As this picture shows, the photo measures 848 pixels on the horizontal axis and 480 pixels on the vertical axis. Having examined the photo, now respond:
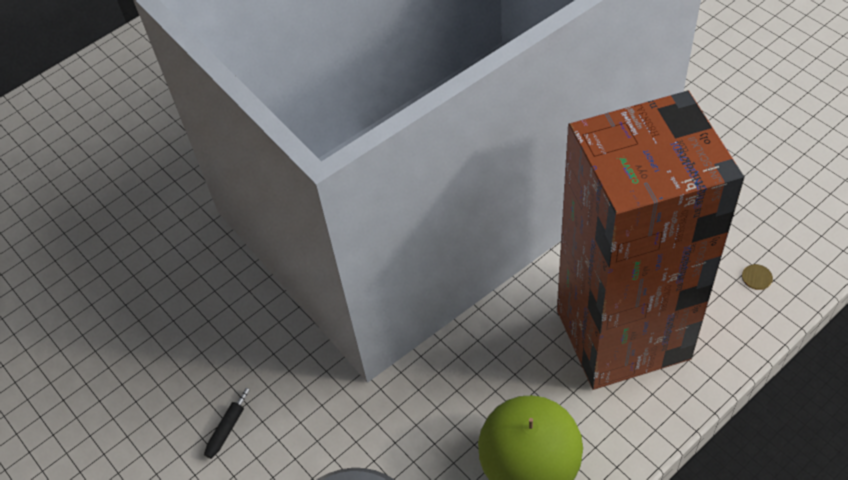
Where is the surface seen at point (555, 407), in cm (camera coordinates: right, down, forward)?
(8.1, 10.3, 61.9)

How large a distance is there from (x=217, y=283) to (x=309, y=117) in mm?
146

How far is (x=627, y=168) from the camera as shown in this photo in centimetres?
53.7

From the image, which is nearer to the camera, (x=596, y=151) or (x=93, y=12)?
(x=596, y=151)

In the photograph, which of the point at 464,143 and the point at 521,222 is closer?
the point at 464,143

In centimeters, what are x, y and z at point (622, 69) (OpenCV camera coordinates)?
(12.9, -11.1, 65.2)

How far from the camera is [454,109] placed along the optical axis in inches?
21.97

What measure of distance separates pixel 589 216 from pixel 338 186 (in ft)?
0.475

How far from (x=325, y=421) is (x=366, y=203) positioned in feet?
0.632

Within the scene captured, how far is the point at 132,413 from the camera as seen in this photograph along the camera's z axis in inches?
27.49

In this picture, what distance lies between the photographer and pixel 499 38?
87.5cm

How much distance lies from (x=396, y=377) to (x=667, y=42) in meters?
0.292

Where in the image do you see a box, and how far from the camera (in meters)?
[642,235], 0.545 meters

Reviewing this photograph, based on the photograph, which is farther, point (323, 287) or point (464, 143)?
point (323, 287)

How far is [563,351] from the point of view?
2.301ft

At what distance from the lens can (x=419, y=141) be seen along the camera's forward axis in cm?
55.6

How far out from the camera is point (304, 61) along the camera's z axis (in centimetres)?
73.7

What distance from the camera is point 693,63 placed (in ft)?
2.798
